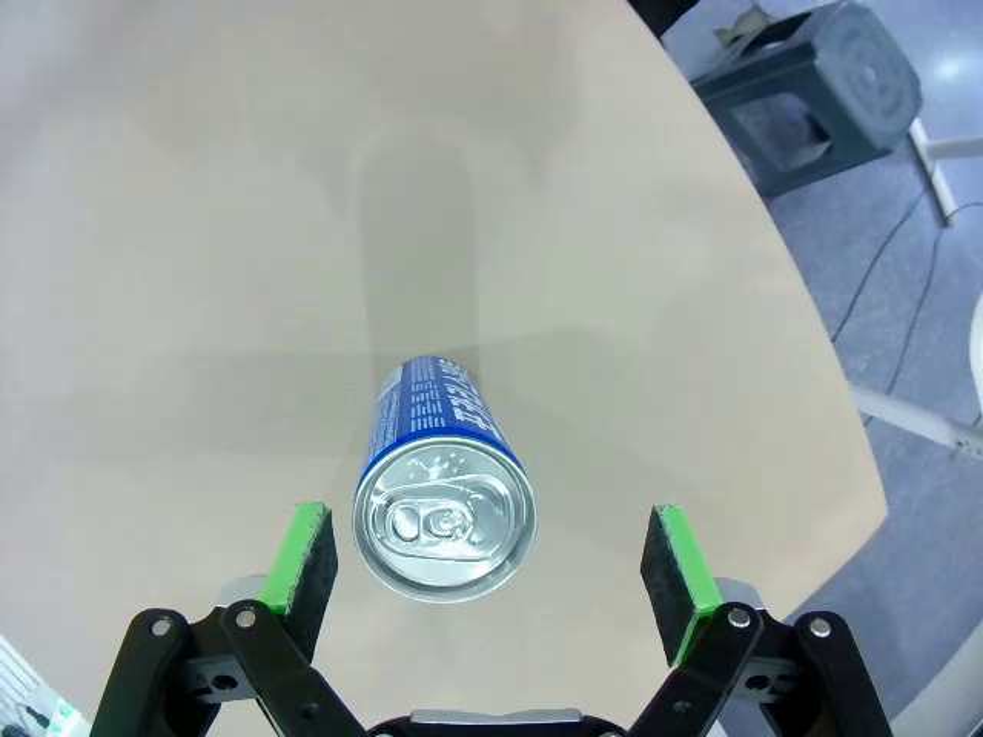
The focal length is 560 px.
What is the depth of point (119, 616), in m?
0.278
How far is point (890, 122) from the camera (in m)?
0.751
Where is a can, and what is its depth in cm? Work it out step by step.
Location: (446, 505)
Edge pixels: (354, 531), (507, 442)
Apparent size = sqrt((507 - 354)**2 + (531 - 442)**2) = 177 px
Real size ~ 5.1 cm
Depth = focal length * real size / apparent size = 560 * 5.1 / 177 = 16.1 cm
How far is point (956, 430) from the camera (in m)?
0.555
